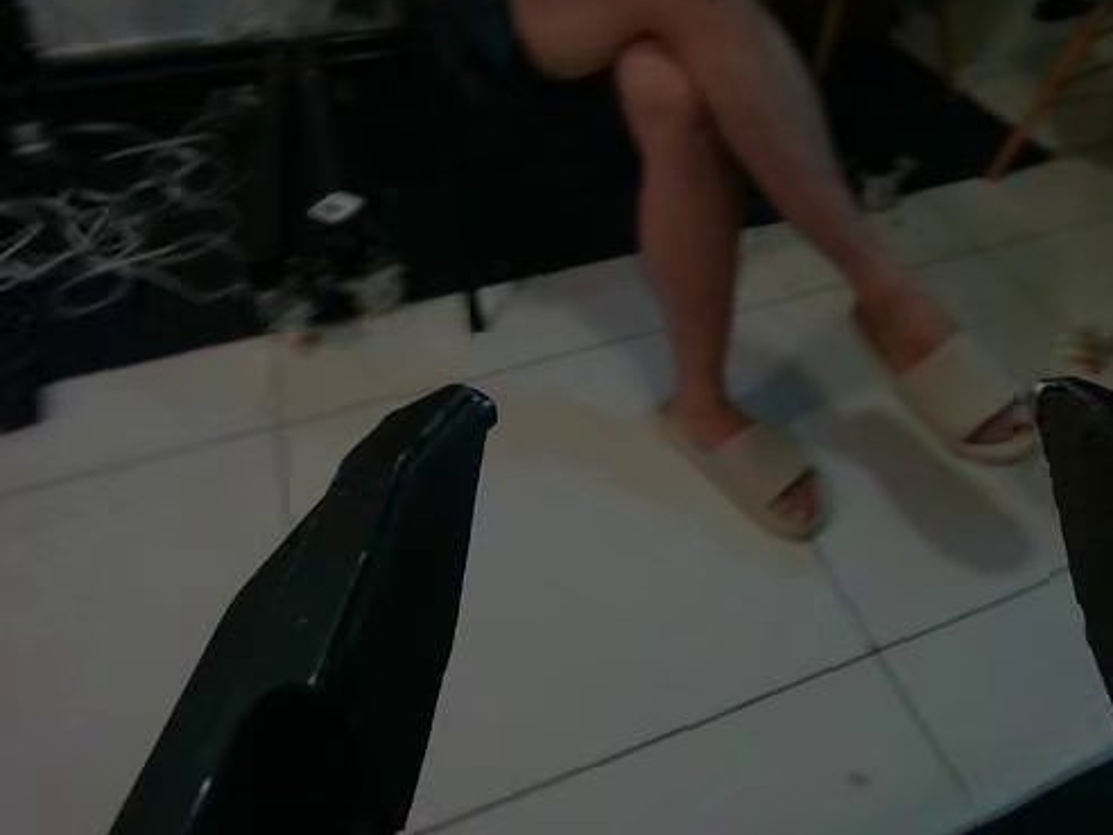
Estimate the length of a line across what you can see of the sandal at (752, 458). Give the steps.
Actual size ≈ 9.7 cm
Edges: (721, 493), (778, 432)
Size in pixels = √((778 - 721)² + (493 - 432)²) = 83 px
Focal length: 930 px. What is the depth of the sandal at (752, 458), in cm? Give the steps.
Depth = focal length · actual size / size in pixels = 930 · 9.7 / 83 = 108.7 cm
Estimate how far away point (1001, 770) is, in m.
0.850
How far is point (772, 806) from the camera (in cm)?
82.1
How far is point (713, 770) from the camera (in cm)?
84.2
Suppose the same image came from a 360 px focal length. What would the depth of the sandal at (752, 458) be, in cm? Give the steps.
Depth = focal length · actual size / size in pixels = 360 · 9.7 / 83 = 42.1 cm
